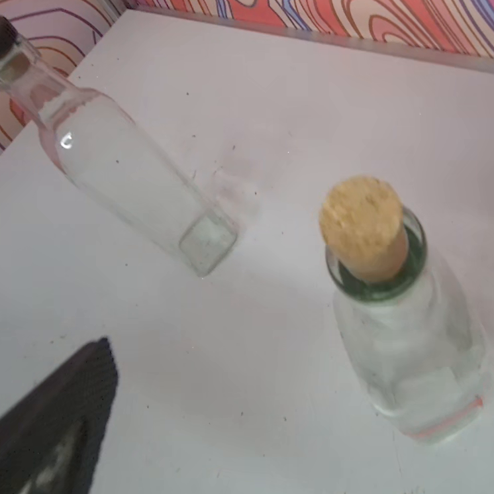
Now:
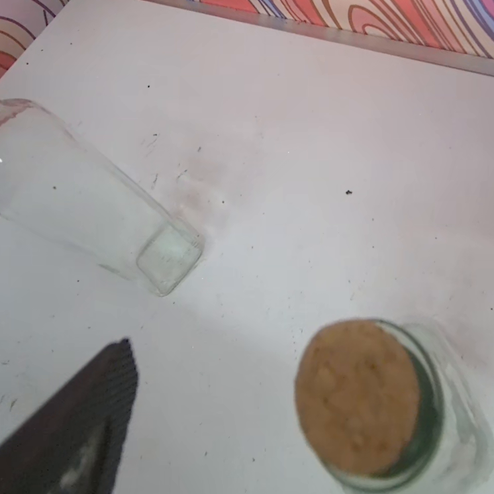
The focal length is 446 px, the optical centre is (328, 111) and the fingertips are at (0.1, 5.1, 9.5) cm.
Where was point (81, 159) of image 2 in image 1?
[139, 142]
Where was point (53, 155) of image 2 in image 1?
[116, 137]
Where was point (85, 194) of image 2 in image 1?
[140, 172]
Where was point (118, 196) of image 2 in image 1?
[167, 181]
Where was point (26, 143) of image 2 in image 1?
[96, 125]
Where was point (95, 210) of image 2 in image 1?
[148, 188]
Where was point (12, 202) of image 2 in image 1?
[83, 174]
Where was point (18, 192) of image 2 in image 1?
[87, 165]
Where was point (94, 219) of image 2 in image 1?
[147, 196]
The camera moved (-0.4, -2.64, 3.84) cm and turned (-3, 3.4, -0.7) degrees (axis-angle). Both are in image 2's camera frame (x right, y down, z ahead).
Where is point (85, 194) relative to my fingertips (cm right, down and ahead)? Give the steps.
Match in image 1: (140, 172)
Lens distortion: small
Without the rotation = (140, 172) rotated by (3, -3.4, 0.7) degrees = (109, 147)
Shift in y = 147 − 194 = -47 px
Pixels from centre = 147 − 111 = 36 px
Depth = (focal length × move down − pixels from centre × move ahead) ÷ shift = (446 × (-2.64) − 36 × 3.84) ÷ (-47) = (-1177.44 − 138.24) ÷ (-47) = -1315.68 ÷ (-47) = 28.0 cm
Right of the camera ≈ -15.2 cm
Down from the camera ≈ 4.8 cm
From the fingertips = (right, down, depth) − fingertips = (-15.2, 4.8, 28.0) − (0.1, 5.1, 9.5) = (-15.3, -0.3, 18.5) cm
Between the fingers? no
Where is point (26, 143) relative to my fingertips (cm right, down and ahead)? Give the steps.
Match in image 1: (96, 125)
Lens distortion: small
Without the rotation = (96, 125) rotated by (3, -3.4, 0.7) degrees = (61, 99)
Shift in y = 99 − 143 = -44 px
Pixels from centre = 99 − 111 = -12 px
Depth = (focal length × move down − pixels from centre × move ahead) ÷ shift = (446 × (-2.64) − (-12) × 3.84) ÷ (-44) = (-1177.44 − (-46.08)) ÷ (-44) = -1131.36 ÷ (-44) = 25.7 cm
Right of the camera = (x − centre x) × depth ÷ focal length = (26 − 328) × 25.7 ÷ 446 = -17.4 cm
Down from the camera = (y − centre y) × depth ÷ focal length = (143 − 111) × 25.7 ÷ 446 = 1.8 cm
From the fingertips = (right, down, depth) − fingertips = (-17.4, 1.8, 25.7) − (0.1, 5.1, 9.5) = (-17.5, -3.3, 16.2) cm
Between the fingers? no
